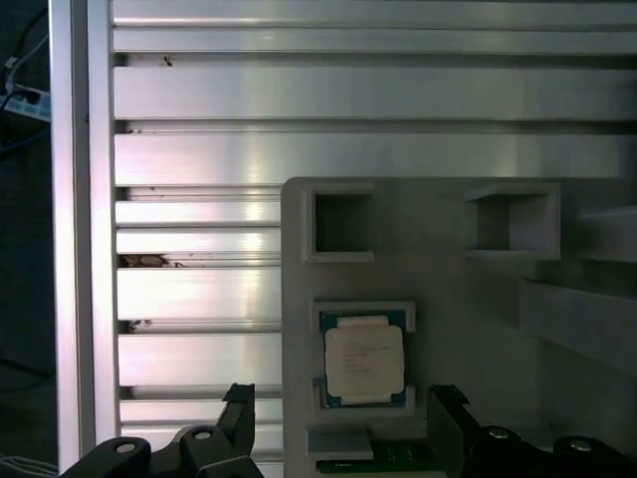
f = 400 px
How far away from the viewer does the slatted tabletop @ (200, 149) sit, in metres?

The depth is 0.232 metres.

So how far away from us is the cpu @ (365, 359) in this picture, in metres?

Around 0.216 metres.

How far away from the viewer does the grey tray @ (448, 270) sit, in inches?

It's 9.1 inches away.

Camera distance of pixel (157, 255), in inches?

I'd estimate 9.3 inches.

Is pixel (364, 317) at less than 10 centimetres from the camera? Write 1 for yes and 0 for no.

0

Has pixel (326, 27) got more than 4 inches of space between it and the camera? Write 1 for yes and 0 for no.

1

